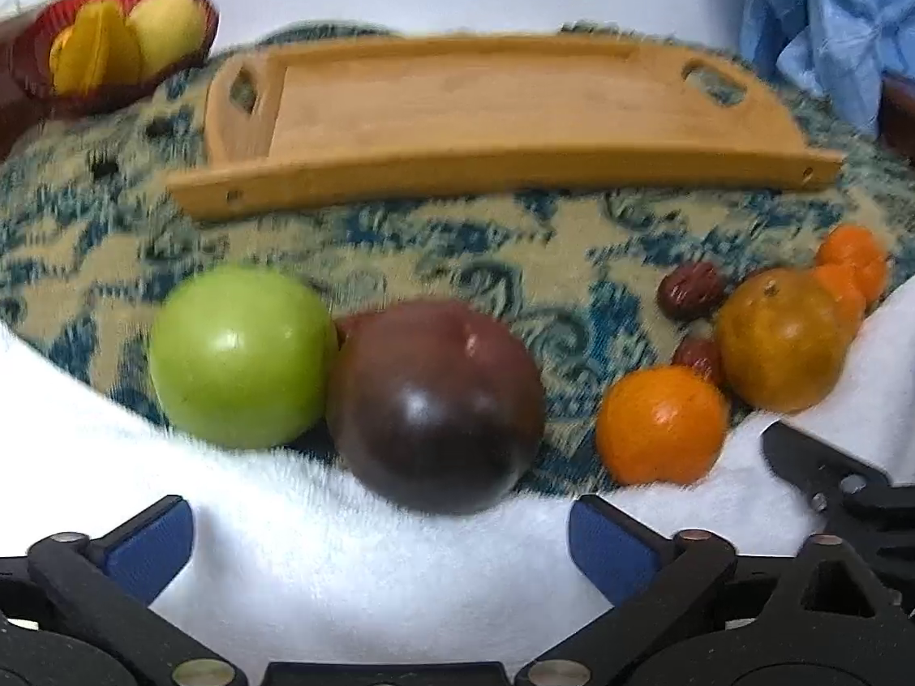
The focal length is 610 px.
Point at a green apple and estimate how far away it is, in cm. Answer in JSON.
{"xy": [242, 370], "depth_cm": 16.1}
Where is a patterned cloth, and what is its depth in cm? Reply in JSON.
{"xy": [470, 248], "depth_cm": 26.1}
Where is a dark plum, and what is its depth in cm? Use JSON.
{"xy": [435, 406], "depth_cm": 15.1}
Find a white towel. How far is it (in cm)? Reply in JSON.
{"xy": [7, 426], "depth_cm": 18.6}
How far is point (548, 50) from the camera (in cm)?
46.5
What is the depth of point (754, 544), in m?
0.144
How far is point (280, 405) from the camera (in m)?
0.167
